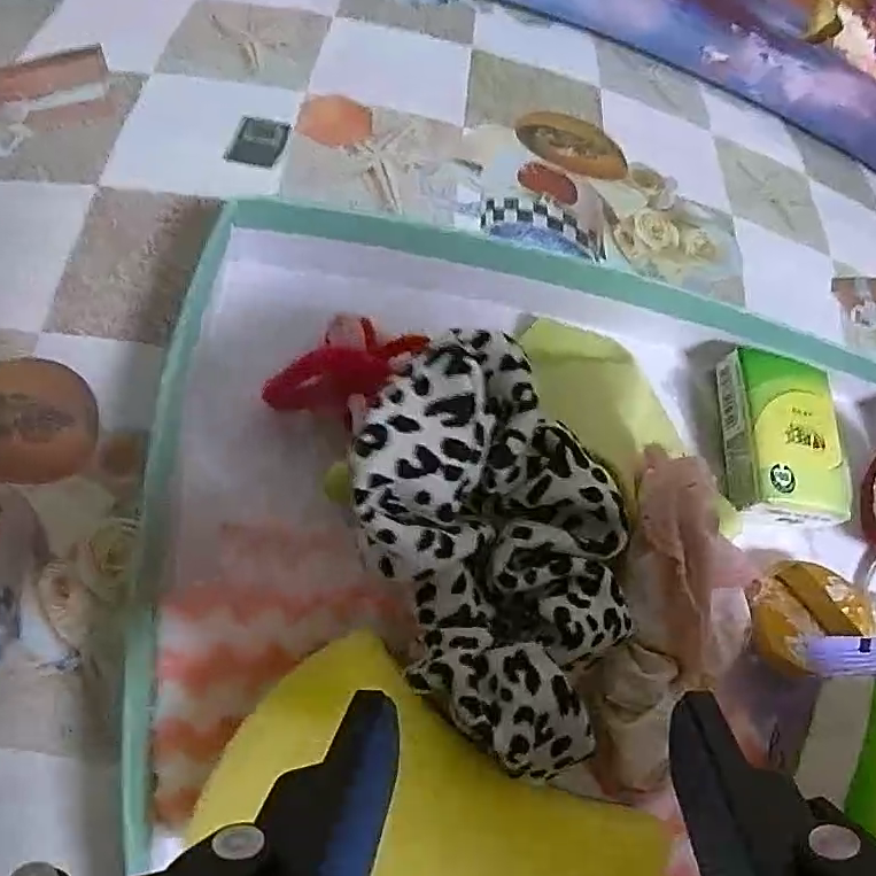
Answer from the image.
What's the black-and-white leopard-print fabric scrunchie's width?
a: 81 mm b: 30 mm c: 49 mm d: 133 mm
c
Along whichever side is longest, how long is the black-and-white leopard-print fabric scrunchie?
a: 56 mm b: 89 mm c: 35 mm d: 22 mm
b
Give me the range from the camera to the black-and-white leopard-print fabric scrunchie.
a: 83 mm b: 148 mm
b
